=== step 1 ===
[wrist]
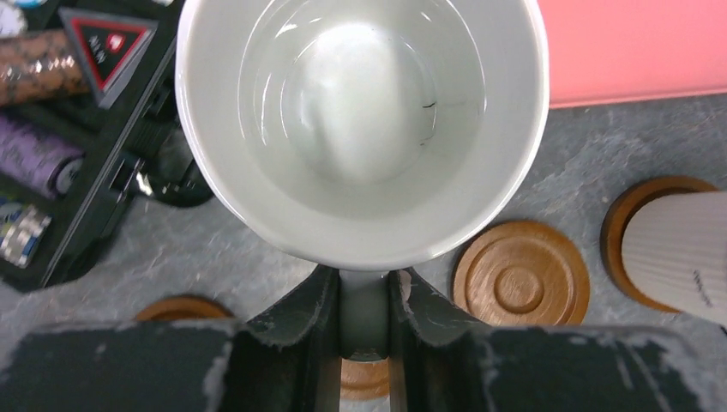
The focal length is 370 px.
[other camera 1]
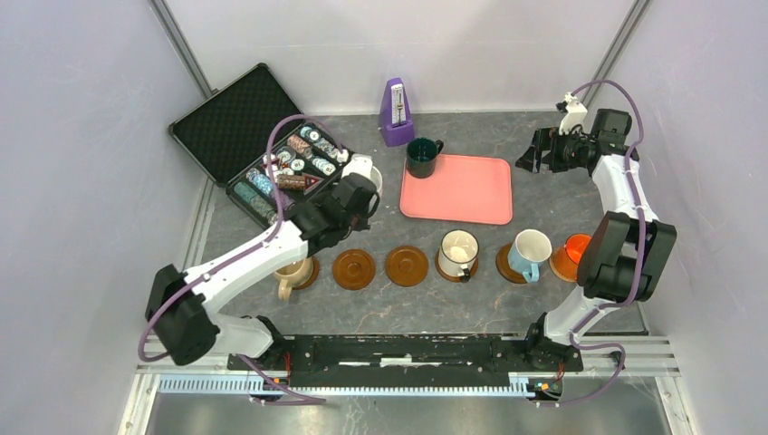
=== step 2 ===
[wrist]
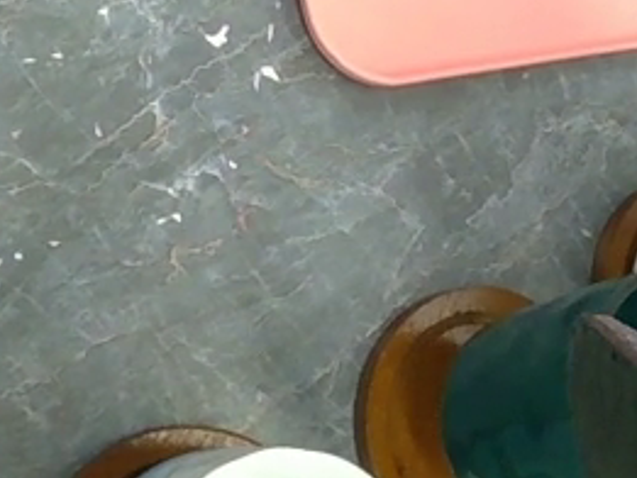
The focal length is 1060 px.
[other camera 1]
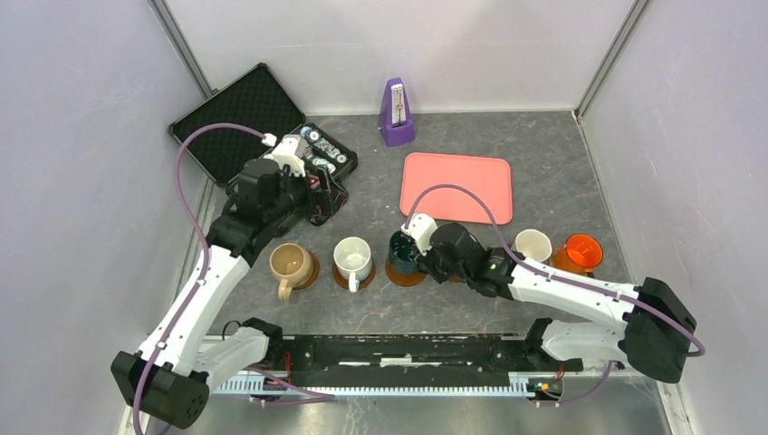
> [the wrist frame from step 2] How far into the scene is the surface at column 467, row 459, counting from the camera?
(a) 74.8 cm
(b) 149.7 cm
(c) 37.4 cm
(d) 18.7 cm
c
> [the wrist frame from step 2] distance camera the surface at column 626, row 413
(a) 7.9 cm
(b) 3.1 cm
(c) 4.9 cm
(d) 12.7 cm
d
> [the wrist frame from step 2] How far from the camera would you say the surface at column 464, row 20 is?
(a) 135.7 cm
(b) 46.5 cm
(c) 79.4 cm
b
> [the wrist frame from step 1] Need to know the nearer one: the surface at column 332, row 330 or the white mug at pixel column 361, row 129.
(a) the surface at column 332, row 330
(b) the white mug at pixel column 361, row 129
a
